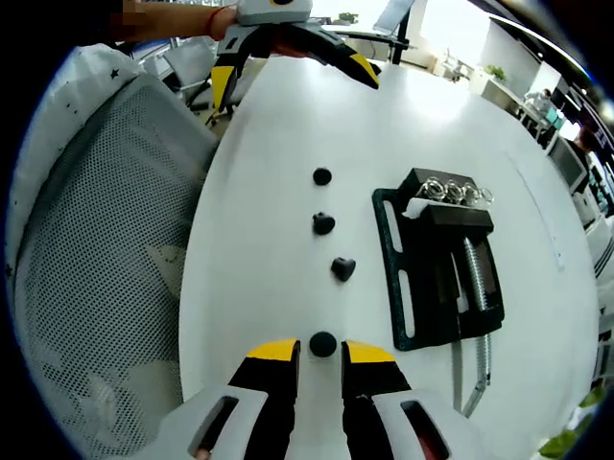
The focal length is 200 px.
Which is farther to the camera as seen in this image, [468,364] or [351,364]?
[468,364]

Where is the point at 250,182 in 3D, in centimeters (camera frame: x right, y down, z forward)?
(-6.9, -6.6, 19.8)

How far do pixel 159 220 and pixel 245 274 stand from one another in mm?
113

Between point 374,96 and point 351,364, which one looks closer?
point 351,364

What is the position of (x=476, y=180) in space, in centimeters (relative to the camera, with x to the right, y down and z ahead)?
(23.4, -9.6, 22.1)

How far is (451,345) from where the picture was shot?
0.136 metres

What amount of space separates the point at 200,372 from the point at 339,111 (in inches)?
14.26

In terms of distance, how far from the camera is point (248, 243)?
0.170m

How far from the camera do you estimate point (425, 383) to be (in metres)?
0.124

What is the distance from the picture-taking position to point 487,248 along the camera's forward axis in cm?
16.7

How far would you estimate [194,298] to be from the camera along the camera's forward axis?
0.487 ft

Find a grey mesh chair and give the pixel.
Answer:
(106, 241)

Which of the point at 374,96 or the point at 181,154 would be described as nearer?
the point at 181,154

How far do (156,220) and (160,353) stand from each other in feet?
0.429

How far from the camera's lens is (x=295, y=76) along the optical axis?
1.095 ft

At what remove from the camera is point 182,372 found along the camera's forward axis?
12.1 cm

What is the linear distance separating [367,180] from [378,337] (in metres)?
0.153

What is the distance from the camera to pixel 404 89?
334 millimetres
